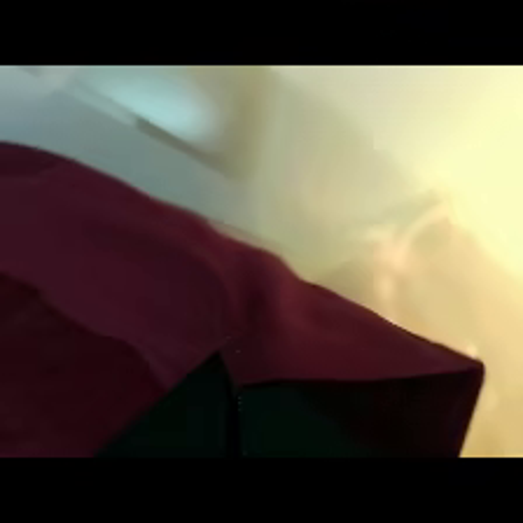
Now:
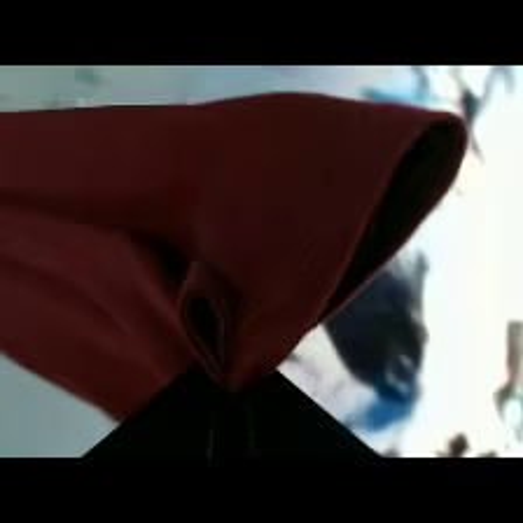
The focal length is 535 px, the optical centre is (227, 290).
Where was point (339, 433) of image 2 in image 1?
on the gripper
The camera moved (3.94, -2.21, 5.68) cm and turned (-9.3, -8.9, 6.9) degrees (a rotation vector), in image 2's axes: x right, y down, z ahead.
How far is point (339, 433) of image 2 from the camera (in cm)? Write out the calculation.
In image 1: it moves with the camera, so can't triangulate
Depth ≈ 11.1 cm
